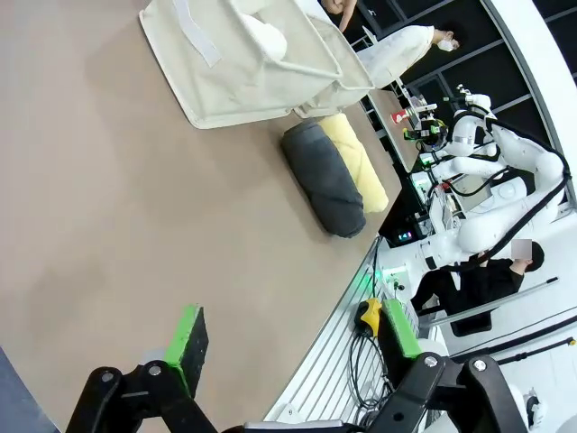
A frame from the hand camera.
How far away from the viewer does point (x=331, y=60) sit, in inches? No need to be exact. Number only.

22

In this image, which is closer: the grey towel @ (x=325, y=175) or the basket @ (x=243, y=80)?

basket

How far from the camera would you say point (x=414, y=274) is, in inches? No need to be exact. Number only.

40

Estimate the distance between the camera and point (x=204, y=69). In inches, please. No need to be exact. Number only.

14

Which object lies further away from the lens, point (x=229, y=22) or point (x=393, y=135)?

point (x=393, y=135)

How far away from the viewer does point (x=111, y=300) sit, in inches? No need to be exact. Number only.

9

Can you tell how far point (x=398, y=186) is from the camera, in inches? No need to be exact. Number only.

43

